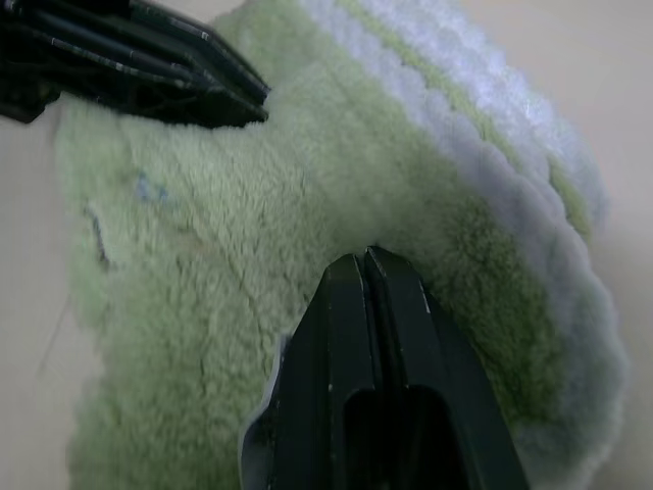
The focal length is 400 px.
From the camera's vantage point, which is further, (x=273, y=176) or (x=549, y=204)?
(x=273, y=176)

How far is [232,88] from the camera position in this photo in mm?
112

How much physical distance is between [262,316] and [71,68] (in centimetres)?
8.5

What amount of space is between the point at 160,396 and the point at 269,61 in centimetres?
10.3

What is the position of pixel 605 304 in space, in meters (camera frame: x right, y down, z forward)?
(0.043, 0.009, 0.061)

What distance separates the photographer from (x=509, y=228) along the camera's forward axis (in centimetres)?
7.4

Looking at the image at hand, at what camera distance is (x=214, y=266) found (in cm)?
8.9

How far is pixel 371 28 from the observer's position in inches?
4.56

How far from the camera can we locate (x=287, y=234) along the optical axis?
0.095 metres

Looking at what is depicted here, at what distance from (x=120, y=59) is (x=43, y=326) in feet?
0.229

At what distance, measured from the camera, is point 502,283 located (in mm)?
73

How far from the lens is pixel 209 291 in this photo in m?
0.085

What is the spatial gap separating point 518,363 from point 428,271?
0.94 inches

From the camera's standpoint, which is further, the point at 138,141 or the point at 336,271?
the point at 138,141

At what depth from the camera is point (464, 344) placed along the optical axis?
0.205 feet

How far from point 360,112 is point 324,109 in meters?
0.011

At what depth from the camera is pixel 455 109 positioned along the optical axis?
0.094 metres

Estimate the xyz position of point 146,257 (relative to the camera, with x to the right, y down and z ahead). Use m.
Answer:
(-0.039, 0.003, 0.089)

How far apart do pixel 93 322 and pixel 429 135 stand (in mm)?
85

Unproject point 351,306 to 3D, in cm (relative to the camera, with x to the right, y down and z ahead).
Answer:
(0.5, 1.1, 6.8)
